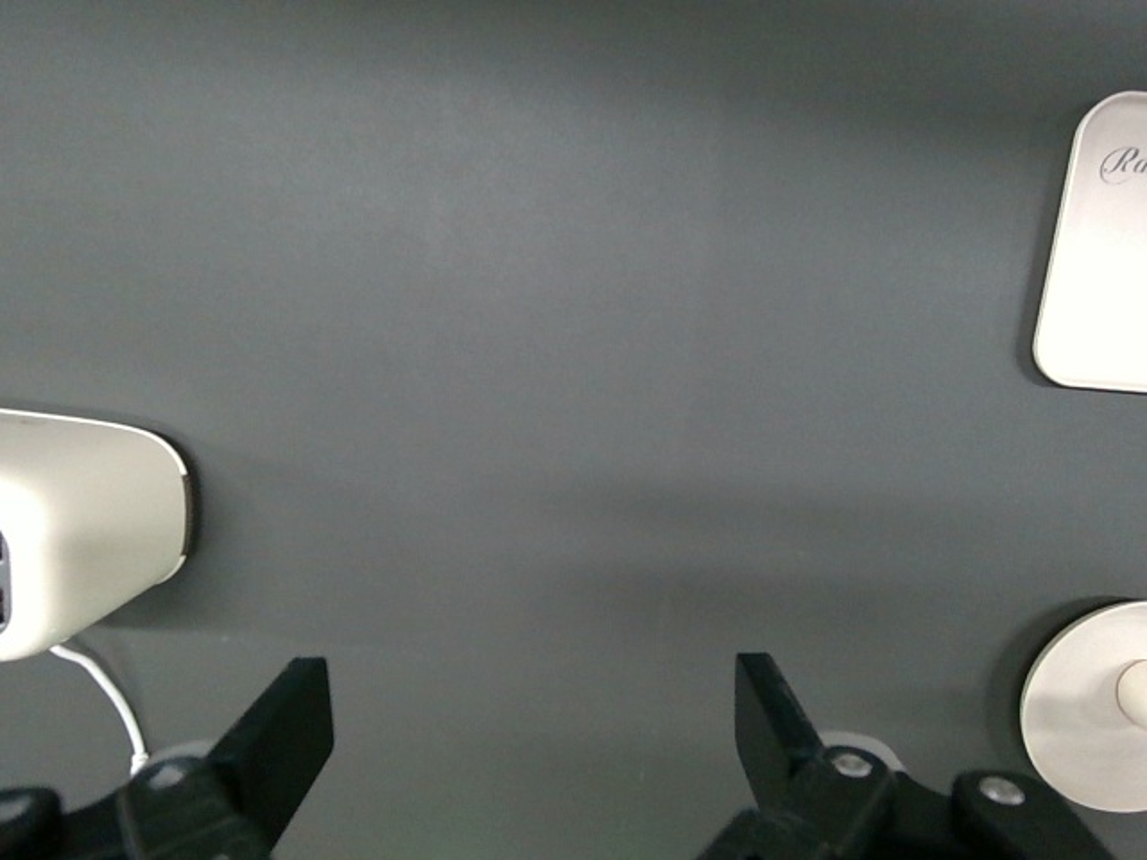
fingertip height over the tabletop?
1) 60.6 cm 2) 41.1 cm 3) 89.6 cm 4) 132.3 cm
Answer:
2)
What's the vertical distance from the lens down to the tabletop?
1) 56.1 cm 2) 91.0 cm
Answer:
1)
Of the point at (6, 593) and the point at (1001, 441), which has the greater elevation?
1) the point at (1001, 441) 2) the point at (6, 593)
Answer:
2)
